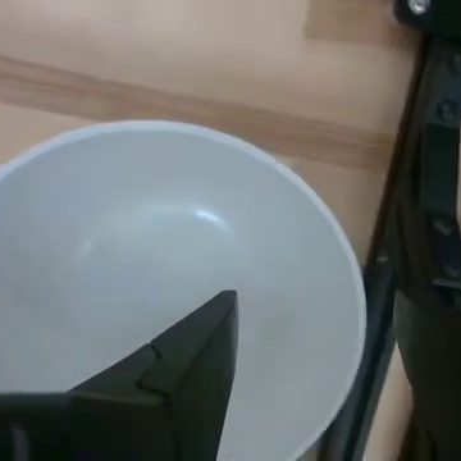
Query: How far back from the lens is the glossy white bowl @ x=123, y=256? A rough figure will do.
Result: 8 inches
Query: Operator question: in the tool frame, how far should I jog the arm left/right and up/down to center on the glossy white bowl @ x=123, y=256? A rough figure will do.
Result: 3 inches to the left and 1 inch down
